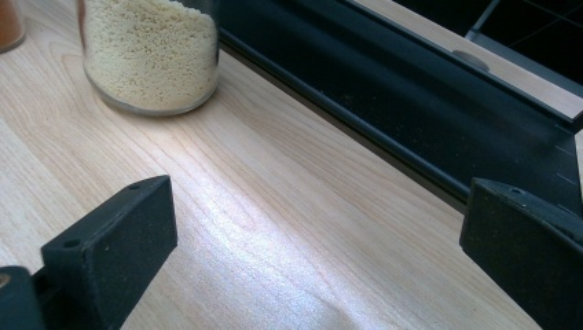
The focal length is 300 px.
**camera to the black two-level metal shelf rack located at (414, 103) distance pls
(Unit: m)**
roughly 0.195 meters

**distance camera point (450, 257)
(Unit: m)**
roughly 0.133 meters

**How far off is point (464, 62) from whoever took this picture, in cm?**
roughly 26.1 centimeters

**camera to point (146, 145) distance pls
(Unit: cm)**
roughly 12.8 centimeters

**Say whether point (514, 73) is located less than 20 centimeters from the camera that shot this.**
no

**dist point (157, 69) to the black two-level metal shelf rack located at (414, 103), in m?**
roughly 0.154 meters

